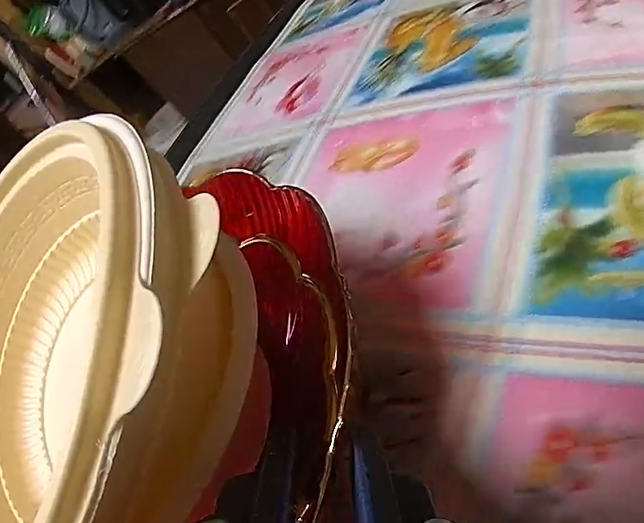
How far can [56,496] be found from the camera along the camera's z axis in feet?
0.254

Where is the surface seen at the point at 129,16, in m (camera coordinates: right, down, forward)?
(-0.655, -0.857, 1.502)

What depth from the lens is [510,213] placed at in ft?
0.661

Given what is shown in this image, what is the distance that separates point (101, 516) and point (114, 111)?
7.484 feet

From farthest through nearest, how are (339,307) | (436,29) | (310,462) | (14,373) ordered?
(436,29) → (14,373) → (339,307) → (310,462)

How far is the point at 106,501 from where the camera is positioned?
8.0 centimetres

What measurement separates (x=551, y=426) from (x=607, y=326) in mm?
40

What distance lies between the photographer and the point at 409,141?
269mm

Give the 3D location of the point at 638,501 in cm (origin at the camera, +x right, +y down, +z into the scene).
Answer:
(9.1, 6.6, 11.1)

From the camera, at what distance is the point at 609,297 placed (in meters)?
0.155

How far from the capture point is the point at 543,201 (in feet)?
0.641

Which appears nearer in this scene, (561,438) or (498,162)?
(561,438)

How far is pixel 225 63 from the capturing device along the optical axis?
59.09 inches

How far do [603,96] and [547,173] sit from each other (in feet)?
0.196

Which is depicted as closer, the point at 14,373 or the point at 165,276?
the point at 165,276

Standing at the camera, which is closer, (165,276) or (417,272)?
(165,276)

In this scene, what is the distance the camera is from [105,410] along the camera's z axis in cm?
8.2

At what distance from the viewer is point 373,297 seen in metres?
0.215

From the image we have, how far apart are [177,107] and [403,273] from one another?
1747 millimetres

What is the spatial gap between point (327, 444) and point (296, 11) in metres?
0.550

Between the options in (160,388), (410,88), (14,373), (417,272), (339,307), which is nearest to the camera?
(160,388)

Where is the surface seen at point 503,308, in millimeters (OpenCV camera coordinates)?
(67, 17, 177)

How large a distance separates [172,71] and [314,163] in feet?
4.963
